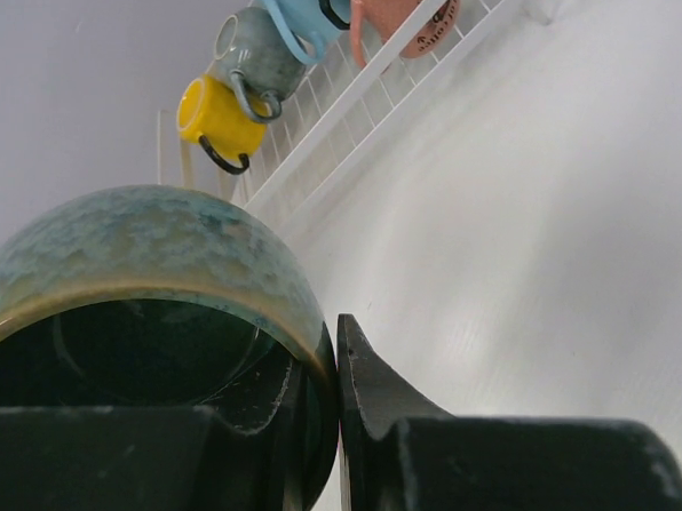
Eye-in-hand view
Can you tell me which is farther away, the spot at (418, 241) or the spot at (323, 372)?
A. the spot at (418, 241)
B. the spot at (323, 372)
A. the spot at (418, 241)
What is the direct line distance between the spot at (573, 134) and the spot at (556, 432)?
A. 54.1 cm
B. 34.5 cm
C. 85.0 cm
B. 34.5 cm
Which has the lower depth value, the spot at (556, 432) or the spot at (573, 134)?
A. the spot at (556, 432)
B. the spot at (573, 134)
A. the spot at (556, 432)
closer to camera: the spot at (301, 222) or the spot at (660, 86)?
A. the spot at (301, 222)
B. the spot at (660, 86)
B. the spot at (660, 86)
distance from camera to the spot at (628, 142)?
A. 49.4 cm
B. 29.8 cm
B. 29.8 cm
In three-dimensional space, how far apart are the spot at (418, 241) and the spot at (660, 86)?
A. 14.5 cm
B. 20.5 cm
B. 20.5 cm
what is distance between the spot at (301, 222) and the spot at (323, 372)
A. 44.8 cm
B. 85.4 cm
A. 44.8 cm
